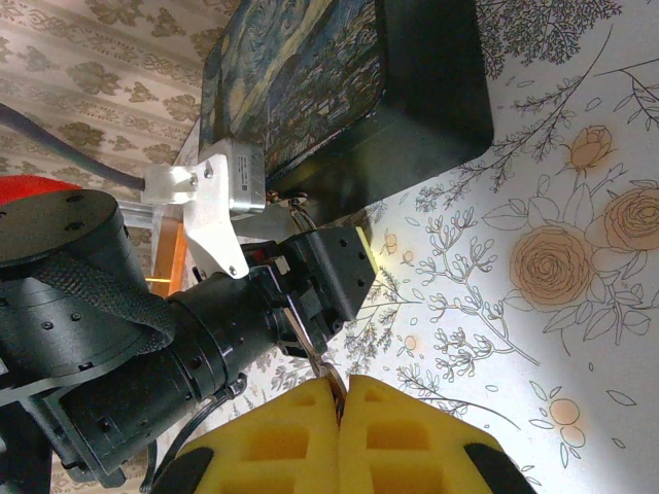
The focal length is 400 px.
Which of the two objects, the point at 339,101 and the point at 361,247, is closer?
the point at 339,101

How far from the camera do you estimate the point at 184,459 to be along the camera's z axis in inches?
2.44

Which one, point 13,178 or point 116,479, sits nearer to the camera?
point 116,479

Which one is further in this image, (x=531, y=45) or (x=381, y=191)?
(x=381, y=191)

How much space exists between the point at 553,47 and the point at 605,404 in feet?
0.555

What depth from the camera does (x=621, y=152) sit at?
170mm

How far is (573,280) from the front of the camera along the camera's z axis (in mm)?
180

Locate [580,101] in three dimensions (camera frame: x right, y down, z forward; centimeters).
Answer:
(11.6, -6.8, 18.7)

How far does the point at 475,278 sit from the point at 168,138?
0.689 metres

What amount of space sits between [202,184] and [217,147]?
0.075 feet

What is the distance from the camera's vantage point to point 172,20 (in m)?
0.538

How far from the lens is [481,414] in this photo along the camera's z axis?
0.684 feet

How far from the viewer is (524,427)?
7.46 inches

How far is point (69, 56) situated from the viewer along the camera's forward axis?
0.566 metres

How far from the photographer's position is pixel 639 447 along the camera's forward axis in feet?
0.505

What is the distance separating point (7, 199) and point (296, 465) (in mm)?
593

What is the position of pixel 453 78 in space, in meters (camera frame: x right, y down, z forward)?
(0.060, -0.083, 0.198)
